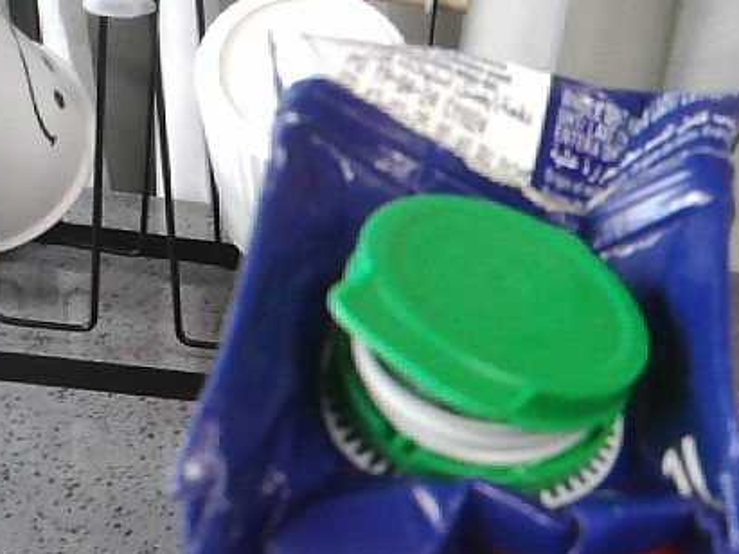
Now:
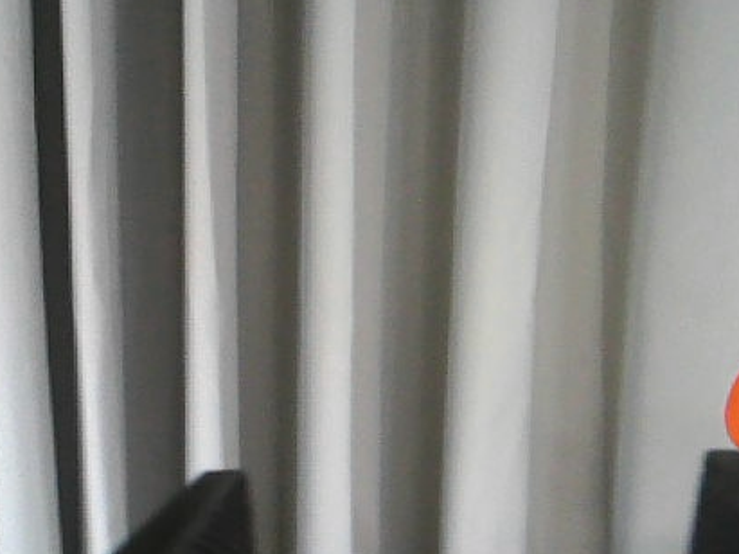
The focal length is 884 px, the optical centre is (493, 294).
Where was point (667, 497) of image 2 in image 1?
out of view
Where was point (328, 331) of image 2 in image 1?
out of view
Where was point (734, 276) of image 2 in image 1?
out of view
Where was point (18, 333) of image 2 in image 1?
out of view
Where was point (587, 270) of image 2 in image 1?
out of view
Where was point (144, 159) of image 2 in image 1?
out of view
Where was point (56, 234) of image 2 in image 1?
out of view
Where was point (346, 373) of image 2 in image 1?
out of view
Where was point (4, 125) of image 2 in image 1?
out of view
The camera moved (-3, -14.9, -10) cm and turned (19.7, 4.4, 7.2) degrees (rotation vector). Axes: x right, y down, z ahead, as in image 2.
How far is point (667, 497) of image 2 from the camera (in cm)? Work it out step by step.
In image 1: out of view, so can't triangulate
Depth by eye ~ 63.9 cm
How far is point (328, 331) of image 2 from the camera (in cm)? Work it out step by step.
In image 1: out of view, so can't triangulate
Depth by eye ~ 59.2 cm
